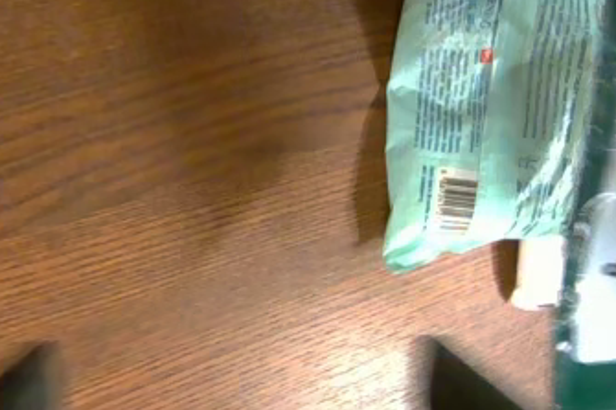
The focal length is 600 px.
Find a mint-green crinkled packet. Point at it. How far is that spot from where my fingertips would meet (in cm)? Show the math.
Where the fingertips would meet: pixel (234, 372), depth ~ 9.5 cm
Mint-green crinkled packet: pixel (490, 85), depth ~ 21.3 cm
Ahead = object depth - fingertip depth = 21.3 - 9.5 = 11.8 cm
Right of the fingertips ~ 9.0 cm
Down from the fingertips ~ -6.1 cm
Total distance = sqrt(ahead**2 + right**2 + down**2) = sqrt(11.8**2 + 9.0**2 + (-6.1)**2) = 16.0 cm
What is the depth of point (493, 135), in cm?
21.4
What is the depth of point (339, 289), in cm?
22.8
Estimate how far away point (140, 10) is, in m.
0.190
